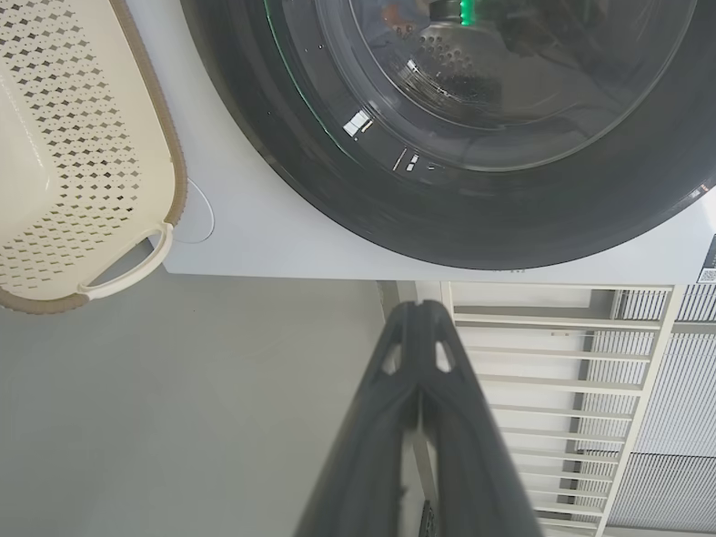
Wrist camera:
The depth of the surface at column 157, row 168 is 47.1 centimeters.
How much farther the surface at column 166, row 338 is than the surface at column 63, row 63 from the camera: 22.0 centimeters.
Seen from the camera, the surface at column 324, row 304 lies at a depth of 111.0 centimeters.
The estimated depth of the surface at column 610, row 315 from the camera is 146.5 centimeters.
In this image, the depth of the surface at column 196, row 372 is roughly 70.2 centimeters.
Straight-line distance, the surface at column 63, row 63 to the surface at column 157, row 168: 11.8 centimeters.
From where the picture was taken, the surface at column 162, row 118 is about 44.9 centimeters away.
